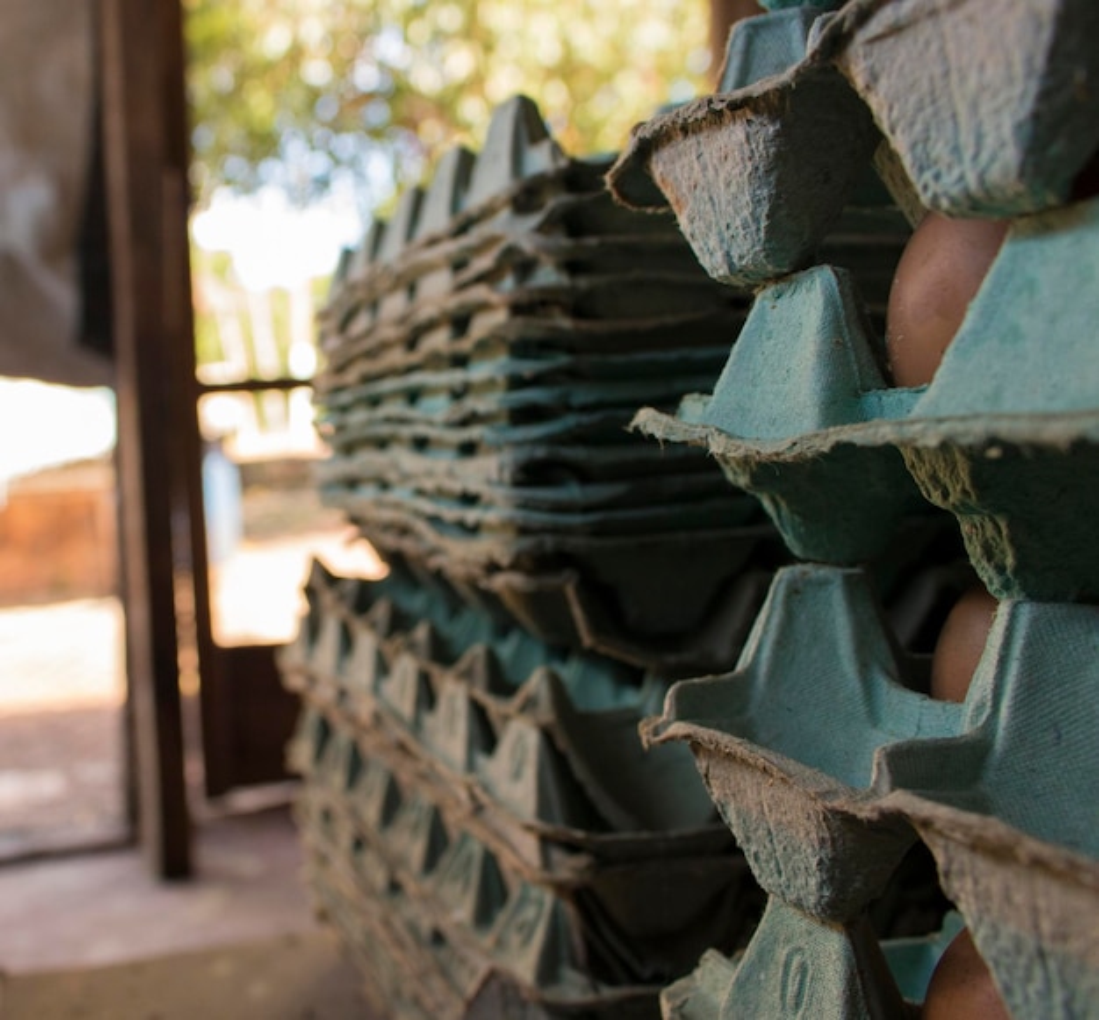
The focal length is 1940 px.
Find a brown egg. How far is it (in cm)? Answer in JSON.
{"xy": [936, 290], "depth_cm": 44.6}
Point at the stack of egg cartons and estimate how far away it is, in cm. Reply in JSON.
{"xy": [529, 597], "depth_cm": 62.7}
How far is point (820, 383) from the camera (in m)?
0.453
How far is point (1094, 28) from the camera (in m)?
0.390
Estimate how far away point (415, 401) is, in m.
0.730
